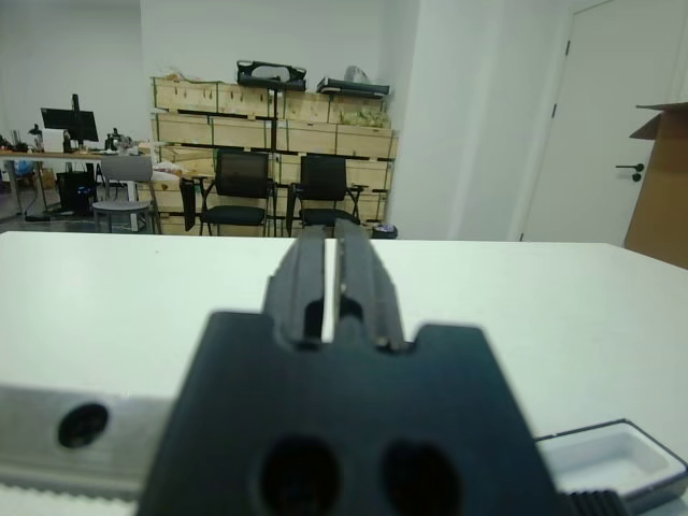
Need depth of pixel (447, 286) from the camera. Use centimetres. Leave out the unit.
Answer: 48.5
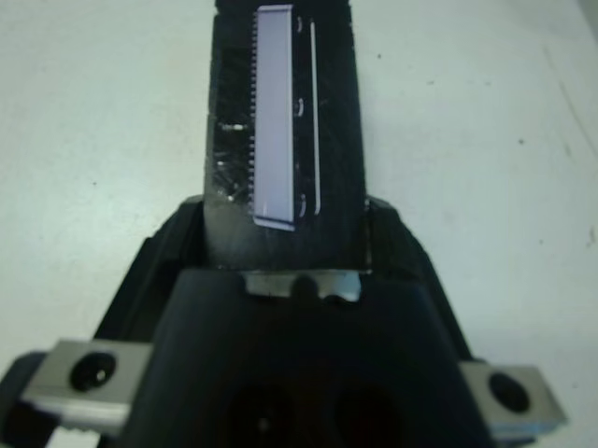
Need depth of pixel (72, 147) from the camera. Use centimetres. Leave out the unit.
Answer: 11.9
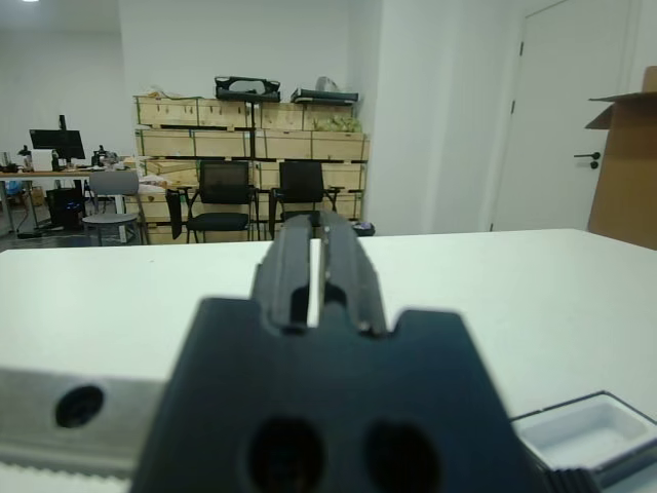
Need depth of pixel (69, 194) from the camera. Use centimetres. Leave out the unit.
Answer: 324.3
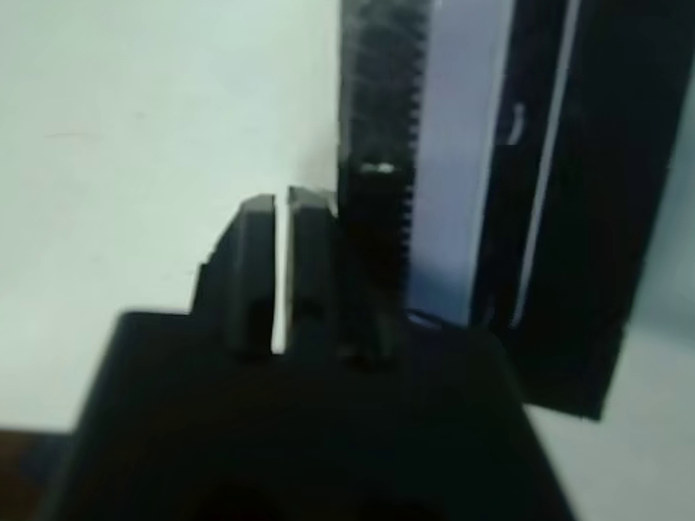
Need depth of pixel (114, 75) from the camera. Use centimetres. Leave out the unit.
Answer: 13.9
